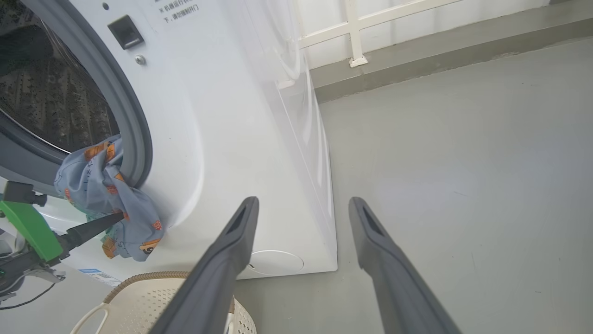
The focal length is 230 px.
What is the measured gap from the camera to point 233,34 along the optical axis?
0.534 ft

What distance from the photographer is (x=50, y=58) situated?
1.475ft

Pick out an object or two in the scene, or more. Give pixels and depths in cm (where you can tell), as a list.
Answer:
- grey rubber ring (132, 125)
- round filter cap (276, 261): 38.9 cm
- steel drum (47, 93): 44.9 cm

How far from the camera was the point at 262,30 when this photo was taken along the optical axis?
216 mm

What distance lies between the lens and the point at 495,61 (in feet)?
2.42

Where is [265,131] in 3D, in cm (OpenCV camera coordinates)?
(-3.0, -3.3, 21.4)

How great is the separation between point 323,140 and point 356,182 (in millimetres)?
137

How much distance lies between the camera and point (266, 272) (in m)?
0.42

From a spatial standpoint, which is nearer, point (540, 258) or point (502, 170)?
point (540, 258)

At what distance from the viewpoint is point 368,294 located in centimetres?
38.6

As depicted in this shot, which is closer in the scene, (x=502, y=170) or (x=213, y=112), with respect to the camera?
(x=213, y=112)

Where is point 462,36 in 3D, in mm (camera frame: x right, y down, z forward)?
(601, -475, 806)

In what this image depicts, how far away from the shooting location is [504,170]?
470 mm

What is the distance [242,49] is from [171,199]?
0.24 metres

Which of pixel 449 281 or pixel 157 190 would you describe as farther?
pixel 449 281

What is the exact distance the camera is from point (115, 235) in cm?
32.2

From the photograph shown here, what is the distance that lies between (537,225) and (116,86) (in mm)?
636

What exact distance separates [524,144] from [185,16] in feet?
2.24
